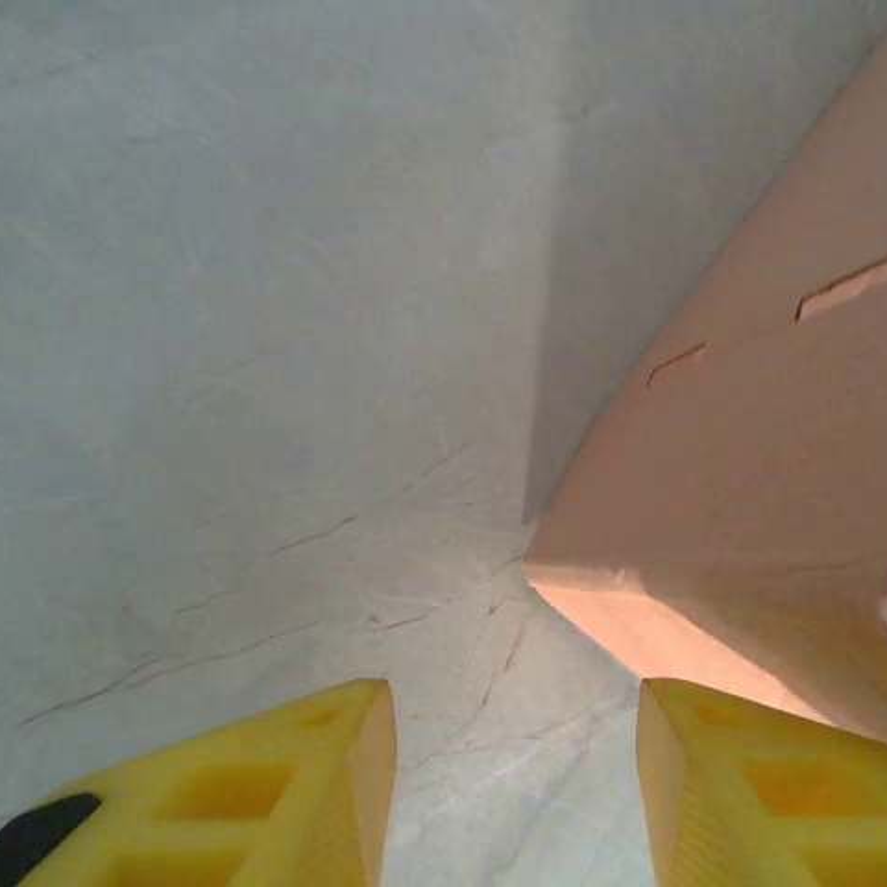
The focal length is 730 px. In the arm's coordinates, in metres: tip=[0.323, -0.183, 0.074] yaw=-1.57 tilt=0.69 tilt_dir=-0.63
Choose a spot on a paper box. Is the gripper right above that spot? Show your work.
Paper box: pixel (867, 414)
Where the gripper would land: (392, 649)
Error right in the picture ≈ 0.024 m
Error up in the picture ≈ 0.036 m
Picture right, in the arm's axes = (cos(yaw), sin(yaw)) = (cos(-1.57), sin(-1.57)) = (0.001, -1.000)
Picture up, in the arm's axes = (-sin(yaw), cos(yaw)) = (1.000, 0.001)
Move = error right × picture right + error up × picture up = 0.024 × (0.001, -1.000) + 0.036 × (1.000, 0.001) = (0.036, -0.024) m
Target = tip + move = (0.323, -0.183) + (0.036, -0.024) = (0.359, -0.207) m
Distance to move = √(0.036² + (-0.024)²) = 0.043 m
Lined up (within 0.02 m)? 0.043 ≥ 0.02, so no
